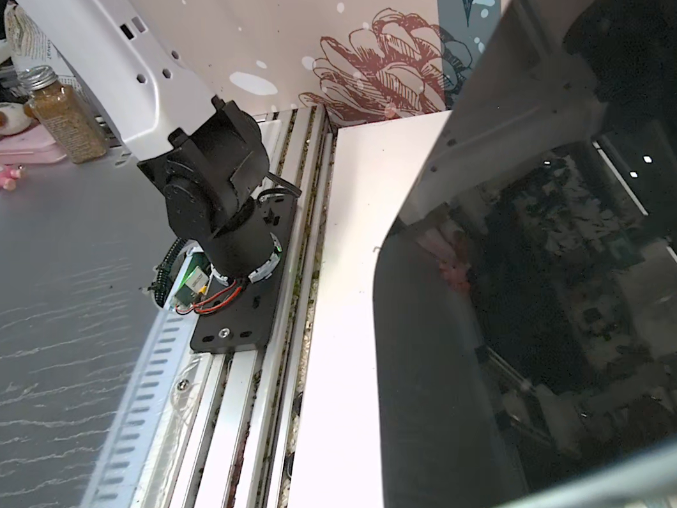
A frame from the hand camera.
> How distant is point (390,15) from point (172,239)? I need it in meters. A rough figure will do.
0.39 meters
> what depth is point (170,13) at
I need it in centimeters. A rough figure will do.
65 centimeters
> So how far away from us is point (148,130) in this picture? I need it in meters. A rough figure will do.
0.35 meters
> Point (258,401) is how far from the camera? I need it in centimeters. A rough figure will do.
36 centimeters
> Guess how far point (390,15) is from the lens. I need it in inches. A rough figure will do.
24 inches
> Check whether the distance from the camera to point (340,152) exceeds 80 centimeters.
no
